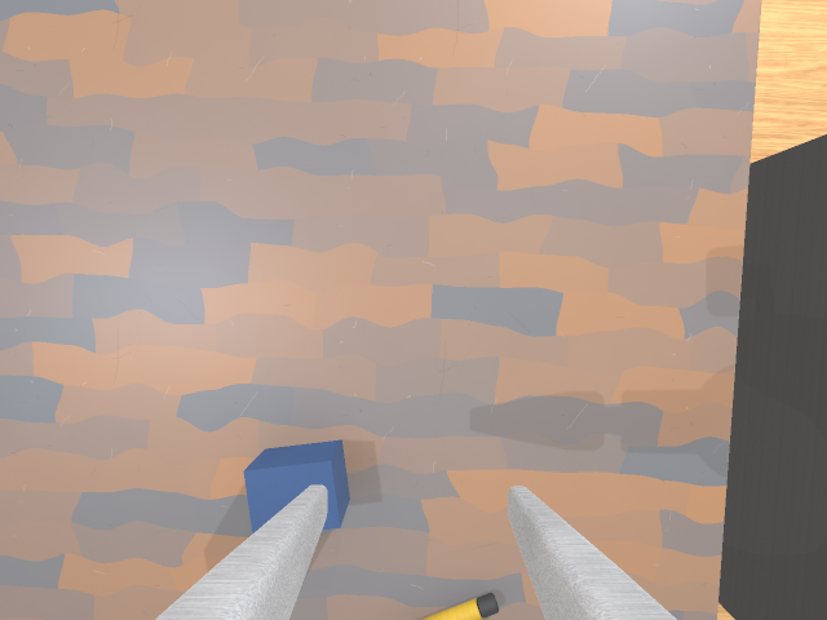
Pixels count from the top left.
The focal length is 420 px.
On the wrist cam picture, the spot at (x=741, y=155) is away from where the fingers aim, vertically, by fifteen centimetres up.
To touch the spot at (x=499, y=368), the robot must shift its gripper five centimetres to the right, three centimetres up and ten centimetres forward.
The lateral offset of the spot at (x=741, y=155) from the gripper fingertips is eighteen centimetres to the right.
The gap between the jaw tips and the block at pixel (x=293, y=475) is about ten centimetres.
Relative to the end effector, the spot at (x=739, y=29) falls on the right.
